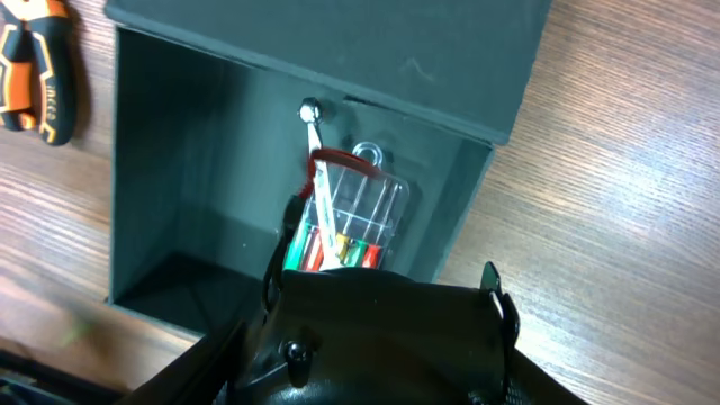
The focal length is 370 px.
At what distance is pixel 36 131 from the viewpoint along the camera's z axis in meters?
0.291

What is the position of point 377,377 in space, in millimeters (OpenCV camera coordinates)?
(4, 31, 64)

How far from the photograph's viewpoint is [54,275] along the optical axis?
13.60 inches

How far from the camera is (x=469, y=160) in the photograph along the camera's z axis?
0.728ft

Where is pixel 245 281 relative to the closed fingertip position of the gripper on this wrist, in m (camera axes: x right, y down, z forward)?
(-0.092, 0.032, 0.207)

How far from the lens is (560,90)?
0.760 feet

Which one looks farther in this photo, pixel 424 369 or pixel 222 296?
pixel 222 296

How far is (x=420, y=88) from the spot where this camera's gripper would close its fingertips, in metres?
0.114

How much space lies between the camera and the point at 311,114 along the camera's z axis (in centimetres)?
25.1

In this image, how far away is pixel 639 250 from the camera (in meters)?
0.263

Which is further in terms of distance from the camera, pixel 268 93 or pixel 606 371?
pixel 606 371

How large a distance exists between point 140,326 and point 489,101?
1.225 feet

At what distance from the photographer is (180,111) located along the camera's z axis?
0.801 feet

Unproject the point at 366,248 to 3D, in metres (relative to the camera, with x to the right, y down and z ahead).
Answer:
(0.007, 0.035, 0.276)

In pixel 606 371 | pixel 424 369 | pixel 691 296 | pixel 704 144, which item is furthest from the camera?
pixel 606 371

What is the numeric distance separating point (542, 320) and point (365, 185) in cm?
18.3

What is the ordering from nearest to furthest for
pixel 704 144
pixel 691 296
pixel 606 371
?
1. pixel 704 144
2. pixel 691 296
3. pixel 606 371

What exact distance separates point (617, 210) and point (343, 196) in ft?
0.634

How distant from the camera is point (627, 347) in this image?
0.293 meters

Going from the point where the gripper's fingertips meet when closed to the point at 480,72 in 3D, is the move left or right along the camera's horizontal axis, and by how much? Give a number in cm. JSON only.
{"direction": "right", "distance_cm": 5.6}

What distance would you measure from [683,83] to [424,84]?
0.591ft

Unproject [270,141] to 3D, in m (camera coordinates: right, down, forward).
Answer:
(-0.063, -0.044, 0.268)

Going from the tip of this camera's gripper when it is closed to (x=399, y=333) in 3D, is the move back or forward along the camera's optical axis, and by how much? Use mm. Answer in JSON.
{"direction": "back", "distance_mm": 24}

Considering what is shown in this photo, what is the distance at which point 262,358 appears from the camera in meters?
0.067

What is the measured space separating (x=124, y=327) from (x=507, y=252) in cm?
36.5

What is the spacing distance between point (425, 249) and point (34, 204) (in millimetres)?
340

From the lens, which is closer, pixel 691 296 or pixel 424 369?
pixel 424 369
